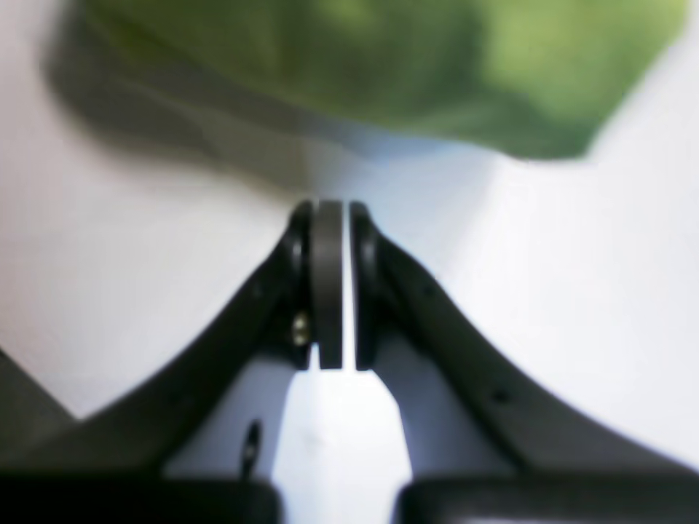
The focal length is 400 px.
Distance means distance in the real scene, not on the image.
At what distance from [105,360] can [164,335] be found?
2.6cm

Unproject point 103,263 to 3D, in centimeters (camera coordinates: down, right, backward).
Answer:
(0.1, -9.9, -15.8)

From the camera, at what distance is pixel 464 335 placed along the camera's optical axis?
0.235 ft

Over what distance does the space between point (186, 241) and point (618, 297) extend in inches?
8.29

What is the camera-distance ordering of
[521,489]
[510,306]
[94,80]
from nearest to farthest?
[521,489] → [94,80] → [510,306]

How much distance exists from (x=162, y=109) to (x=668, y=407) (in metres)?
0.30

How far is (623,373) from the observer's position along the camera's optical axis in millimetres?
220

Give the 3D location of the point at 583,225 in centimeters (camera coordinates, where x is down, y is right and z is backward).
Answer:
(-1.7, 11.1, -19.1)

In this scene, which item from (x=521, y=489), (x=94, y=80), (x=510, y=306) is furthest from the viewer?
(x=510, y=306)

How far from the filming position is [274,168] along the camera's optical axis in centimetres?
16.2

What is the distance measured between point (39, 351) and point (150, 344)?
42 mm

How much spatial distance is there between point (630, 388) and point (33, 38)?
31.7 centimetres

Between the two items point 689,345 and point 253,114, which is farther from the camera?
point 689,345

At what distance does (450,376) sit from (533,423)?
0.043 feet

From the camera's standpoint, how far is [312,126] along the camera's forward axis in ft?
0.53

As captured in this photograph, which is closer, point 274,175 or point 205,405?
point 205,405

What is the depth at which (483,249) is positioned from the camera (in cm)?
18.6

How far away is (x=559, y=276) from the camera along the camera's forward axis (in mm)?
196

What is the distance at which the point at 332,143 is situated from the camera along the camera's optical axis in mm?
163

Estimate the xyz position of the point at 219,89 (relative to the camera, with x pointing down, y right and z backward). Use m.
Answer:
(-0.066, -0.049, -0.151)

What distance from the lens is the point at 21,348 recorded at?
0.16 metres

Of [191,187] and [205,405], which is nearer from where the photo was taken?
[205,405]

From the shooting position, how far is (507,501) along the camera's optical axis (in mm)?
37
